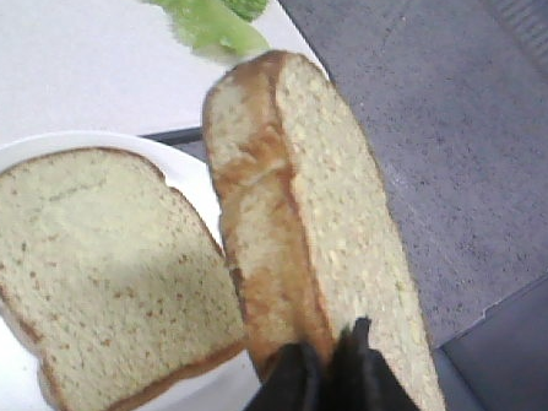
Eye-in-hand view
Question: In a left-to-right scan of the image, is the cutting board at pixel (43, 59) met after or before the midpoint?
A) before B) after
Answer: A

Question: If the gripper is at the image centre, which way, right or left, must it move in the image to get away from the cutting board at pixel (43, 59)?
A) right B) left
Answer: A

